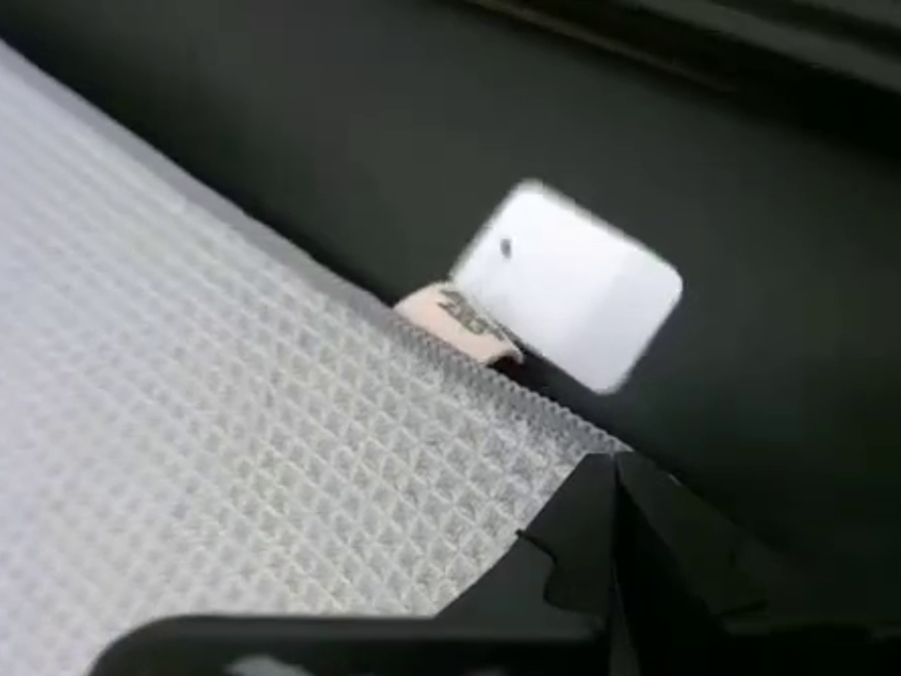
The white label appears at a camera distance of 6.6 inches.
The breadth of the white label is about 1.5 inches.
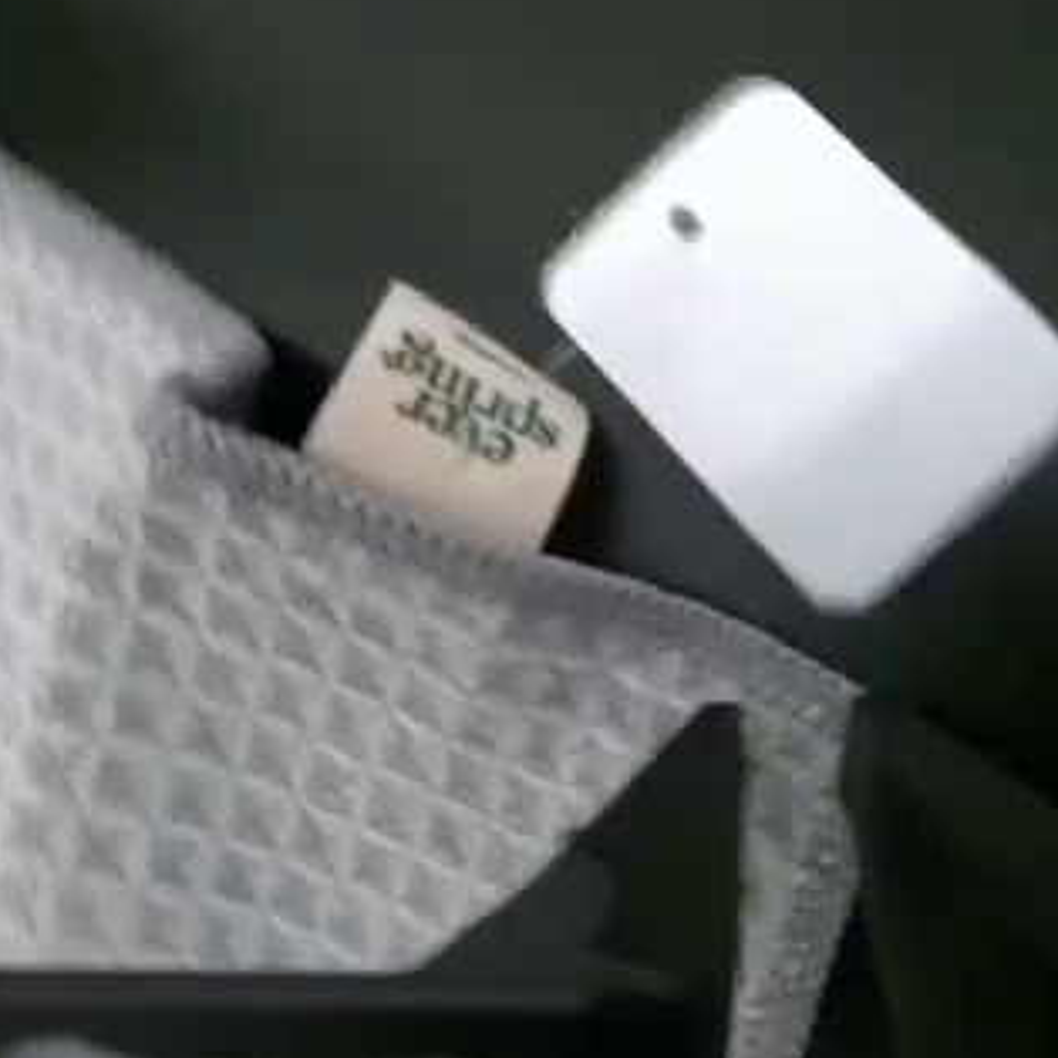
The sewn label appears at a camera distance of 4.4 inches.
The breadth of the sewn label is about 0.7 inches.
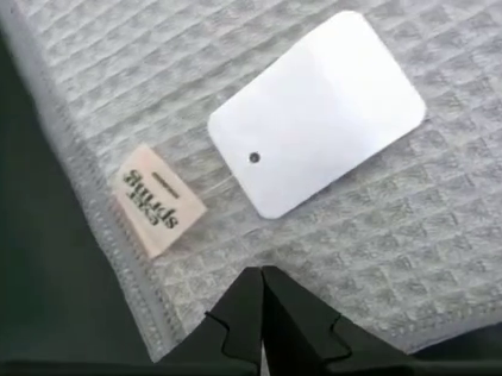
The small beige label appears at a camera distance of 4.9 inches.
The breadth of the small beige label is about 1.2 inches.
